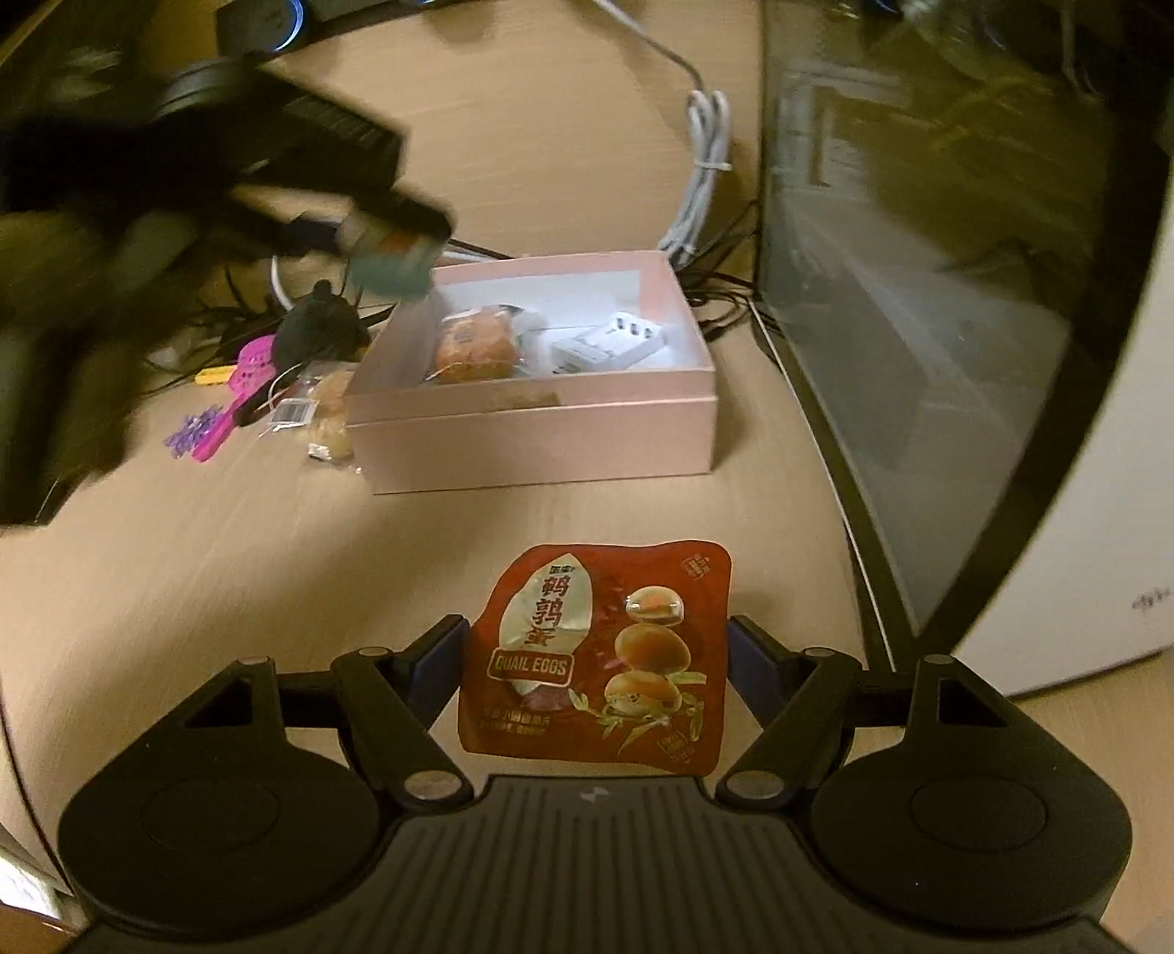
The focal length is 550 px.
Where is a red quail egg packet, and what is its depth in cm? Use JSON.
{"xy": [599, 652], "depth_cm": 12.2}
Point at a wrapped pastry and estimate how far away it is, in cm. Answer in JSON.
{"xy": [473, 344], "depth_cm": 36.6}
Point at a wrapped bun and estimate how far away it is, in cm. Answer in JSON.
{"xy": [326, 410], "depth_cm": 31.3}
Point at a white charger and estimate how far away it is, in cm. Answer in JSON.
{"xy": [613, 344], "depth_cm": 40.8}
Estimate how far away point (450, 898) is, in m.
0.039
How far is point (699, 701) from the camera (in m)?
0.115
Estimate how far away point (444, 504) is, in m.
0.300
